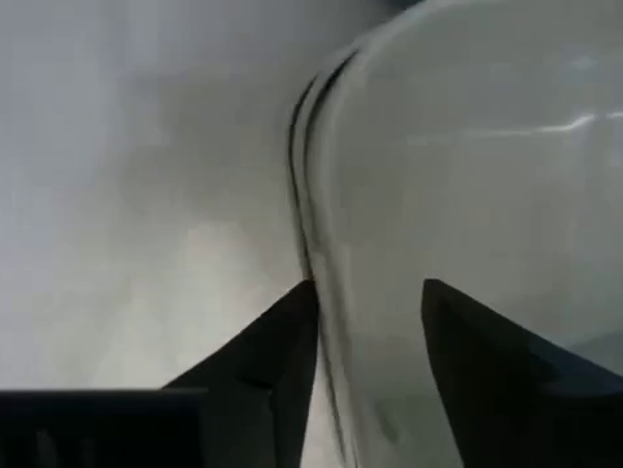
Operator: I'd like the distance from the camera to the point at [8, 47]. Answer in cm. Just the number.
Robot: 16
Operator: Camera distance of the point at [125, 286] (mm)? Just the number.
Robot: 188
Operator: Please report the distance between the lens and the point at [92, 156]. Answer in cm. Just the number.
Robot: 17
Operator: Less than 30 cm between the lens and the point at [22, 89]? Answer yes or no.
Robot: Yes.
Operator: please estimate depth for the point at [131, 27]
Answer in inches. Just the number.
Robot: 6
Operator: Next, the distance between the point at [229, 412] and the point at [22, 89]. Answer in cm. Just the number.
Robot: 17
